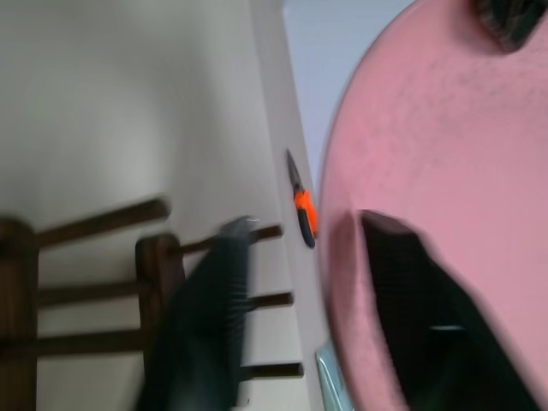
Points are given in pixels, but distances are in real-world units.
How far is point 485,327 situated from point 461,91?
10.2cm

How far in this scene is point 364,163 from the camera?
0.107 m

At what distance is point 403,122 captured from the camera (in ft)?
0.392

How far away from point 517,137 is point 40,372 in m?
0.225

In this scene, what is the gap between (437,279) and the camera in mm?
67

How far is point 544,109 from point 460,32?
0.174 feet

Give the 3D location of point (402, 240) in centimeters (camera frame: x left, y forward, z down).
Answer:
(-2.9, 7.5, 0.8)

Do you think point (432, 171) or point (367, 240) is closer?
point (367, 240)

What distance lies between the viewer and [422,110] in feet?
0.407

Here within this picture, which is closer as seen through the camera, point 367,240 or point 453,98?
point 367,240

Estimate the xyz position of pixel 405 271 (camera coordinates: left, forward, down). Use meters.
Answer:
(-0.029, 0.071, 0.014)

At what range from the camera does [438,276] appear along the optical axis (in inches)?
2.67

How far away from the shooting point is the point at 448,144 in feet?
0.429

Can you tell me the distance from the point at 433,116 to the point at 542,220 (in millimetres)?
63

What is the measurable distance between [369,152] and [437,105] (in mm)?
42

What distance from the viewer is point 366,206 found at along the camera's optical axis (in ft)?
0.348

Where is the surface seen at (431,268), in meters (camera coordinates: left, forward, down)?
(-0.034, 0.069, 0.013)

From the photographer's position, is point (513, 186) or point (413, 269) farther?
point (513, 186)

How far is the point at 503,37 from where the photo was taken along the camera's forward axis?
0.126 m

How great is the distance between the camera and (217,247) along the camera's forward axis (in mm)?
78

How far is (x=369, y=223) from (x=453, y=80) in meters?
0.082
